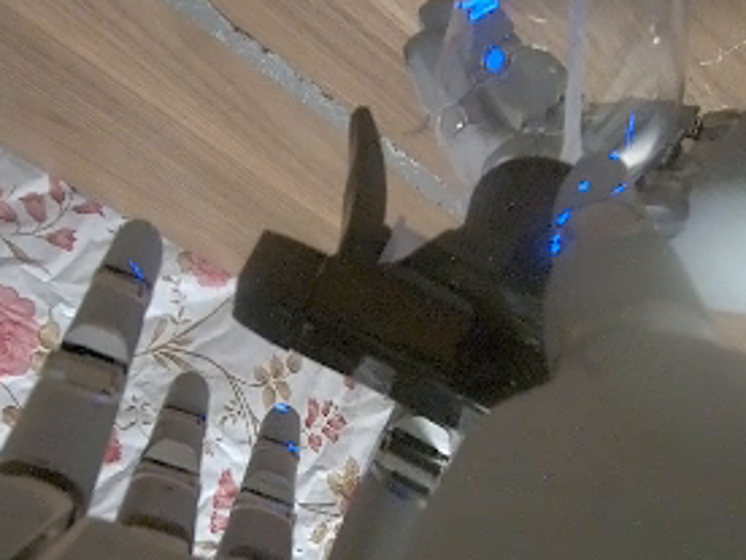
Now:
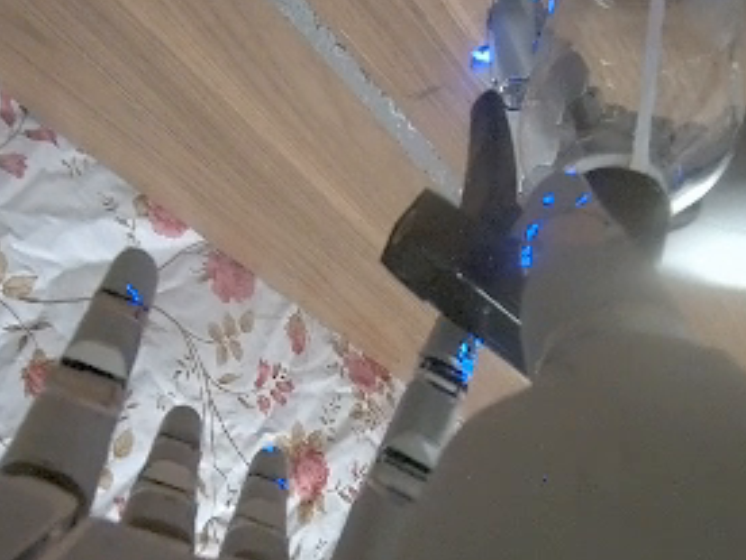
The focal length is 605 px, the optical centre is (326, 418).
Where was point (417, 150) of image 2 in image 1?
[426, 184]
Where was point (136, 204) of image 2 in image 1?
[180, 260]
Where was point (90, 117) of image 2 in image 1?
[125, 188]
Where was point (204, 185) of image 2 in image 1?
[236, 236]
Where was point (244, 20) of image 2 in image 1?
[233, 85]
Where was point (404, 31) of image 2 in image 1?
[382, 73]
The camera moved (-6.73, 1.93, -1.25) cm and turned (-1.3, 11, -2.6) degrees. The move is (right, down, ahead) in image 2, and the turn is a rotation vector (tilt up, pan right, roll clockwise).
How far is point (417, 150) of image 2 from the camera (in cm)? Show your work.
In image 1: (426, 184)
Lens distortion: small, but non-square pixels can throw off triangulation
Depth: about 41.8 cm
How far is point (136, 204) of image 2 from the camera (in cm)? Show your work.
In image 1: (180, 260)
Lens distortion: small, but non-square pixels can throw off triangulation
Depth: about 55.2 cm
